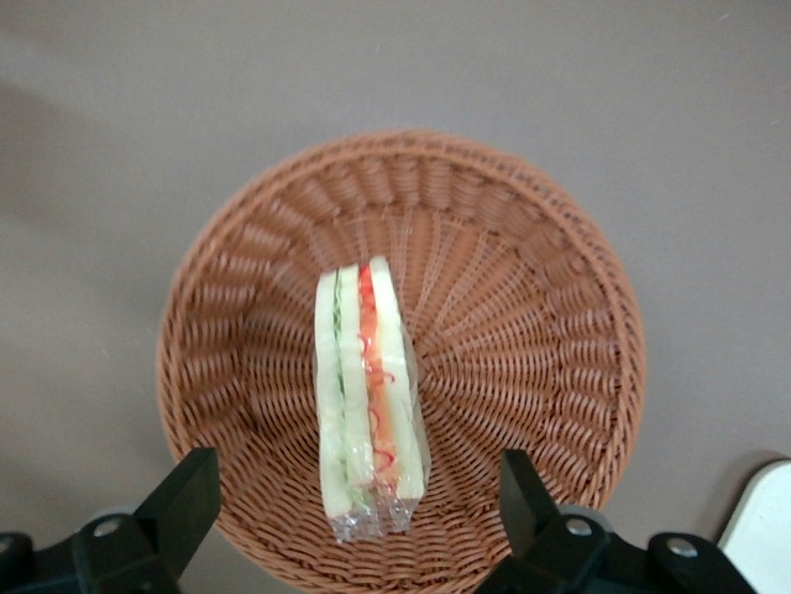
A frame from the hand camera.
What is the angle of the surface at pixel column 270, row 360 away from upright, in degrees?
89
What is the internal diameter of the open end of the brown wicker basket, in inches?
10.5
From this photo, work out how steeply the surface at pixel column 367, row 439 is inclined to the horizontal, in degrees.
33
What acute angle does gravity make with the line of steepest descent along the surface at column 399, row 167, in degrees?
36
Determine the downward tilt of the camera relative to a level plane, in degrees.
86
